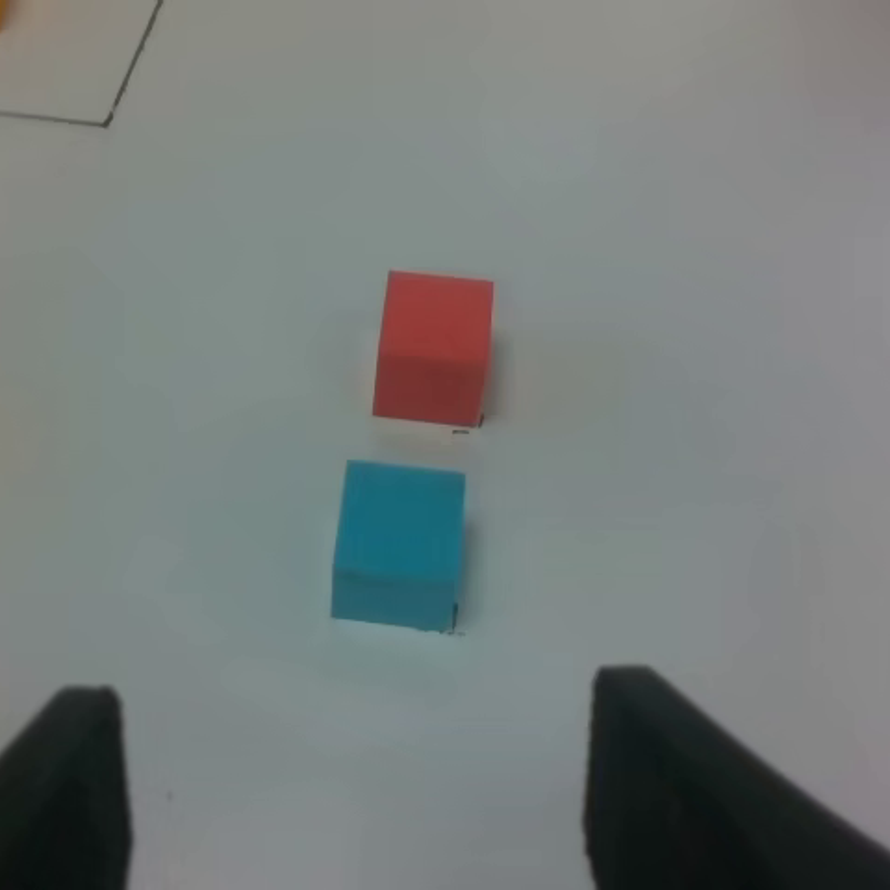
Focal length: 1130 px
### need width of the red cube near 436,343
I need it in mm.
It measures about 41 millimeters.

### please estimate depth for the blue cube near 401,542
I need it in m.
I'd estimate 0.369 meters.

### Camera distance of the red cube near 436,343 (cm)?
The red cube near 436,343 sits about 41.1 centimeters away.

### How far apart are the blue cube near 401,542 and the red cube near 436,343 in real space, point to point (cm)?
Looks like 8.2 centimeters.

